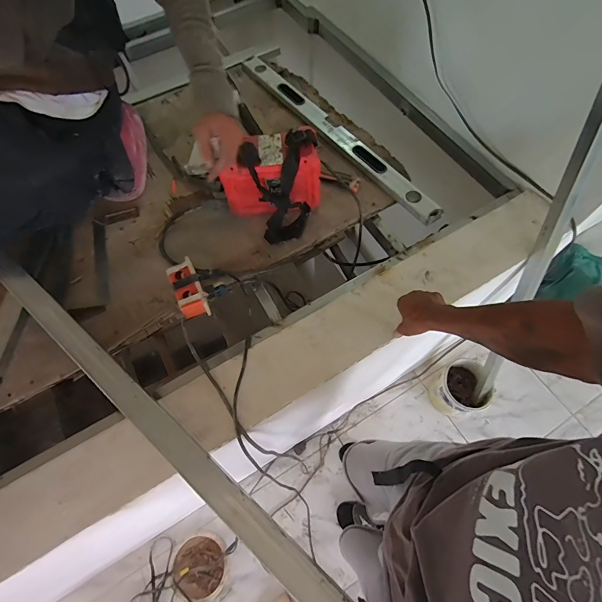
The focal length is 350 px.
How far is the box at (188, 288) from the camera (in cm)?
72.9
